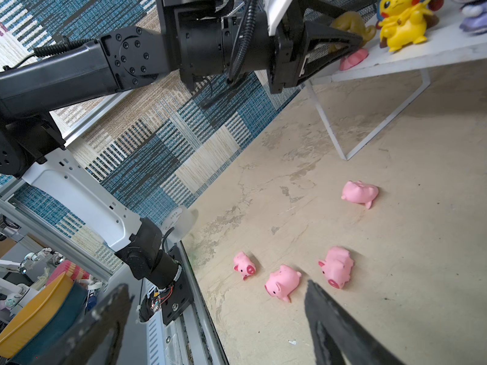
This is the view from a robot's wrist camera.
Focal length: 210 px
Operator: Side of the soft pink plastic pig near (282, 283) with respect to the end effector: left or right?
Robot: Right
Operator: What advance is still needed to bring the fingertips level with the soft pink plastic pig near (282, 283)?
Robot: Approximately 12.4 cm
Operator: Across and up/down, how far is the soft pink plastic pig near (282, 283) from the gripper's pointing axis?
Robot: 8.9 cm right, 15.1 cm down
